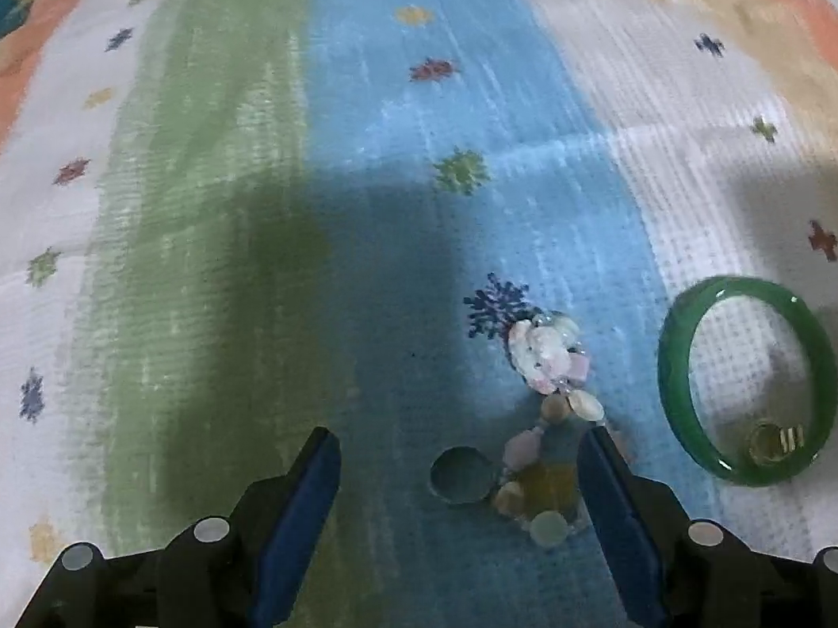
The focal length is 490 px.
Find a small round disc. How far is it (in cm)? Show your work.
Location: (462, 475)
Opposite edges: (438, 456), (487, 498)
Span in the image = sqrt((487 - 438)**2 + (498 - 456)**2) = 65 px
True span ~ 1.9 cm
Distance from the camera = focal length * true span / span in the image = 490 * 1.9 / 65 = 14.3 cm
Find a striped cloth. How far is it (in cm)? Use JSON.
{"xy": [609, 33], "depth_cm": 20.6}
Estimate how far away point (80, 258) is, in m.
0.16
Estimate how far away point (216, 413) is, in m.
0.14
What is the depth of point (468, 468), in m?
0.14
